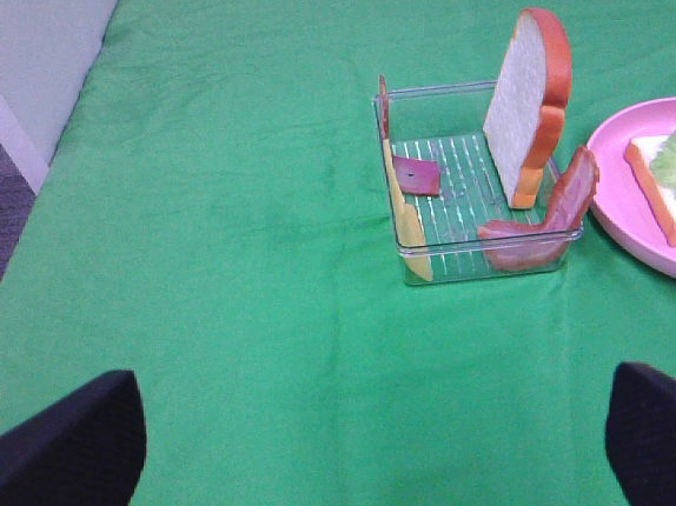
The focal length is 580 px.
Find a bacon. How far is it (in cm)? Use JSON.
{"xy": [574, 191], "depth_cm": 41.4}
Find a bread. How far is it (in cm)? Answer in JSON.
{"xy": [524, 120], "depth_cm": 44.9}
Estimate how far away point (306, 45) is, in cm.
67.1
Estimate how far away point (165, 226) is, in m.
0.498
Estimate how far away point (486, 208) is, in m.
0.490
